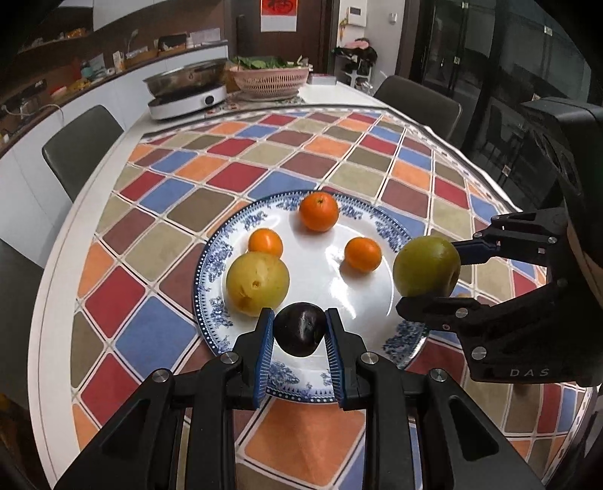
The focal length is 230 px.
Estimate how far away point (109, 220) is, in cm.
25.5
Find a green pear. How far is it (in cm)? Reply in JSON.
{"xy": [427, 267], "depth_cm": 12.0}
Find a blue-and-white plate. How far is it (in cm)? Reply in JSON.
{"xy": [392, 341], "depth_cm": 16.5}
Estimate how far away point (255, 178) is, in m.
0.304
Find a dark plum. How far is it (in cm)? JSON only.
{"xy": [299, 334], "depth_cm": 10.1}
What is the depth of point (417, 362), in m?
0.162
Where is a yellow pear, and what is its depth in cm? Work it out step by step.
Position in the image: (258, 284)
Edges: (248, 315), (265, 252)
Span in the image = √((265 - 248)² + (315 - 252)²) = 65 px
Actual span ≈ 4.7 cm
Depth = focal length · actual span / span in the image = 230 · 4.7 / 65 = 16.6 cm
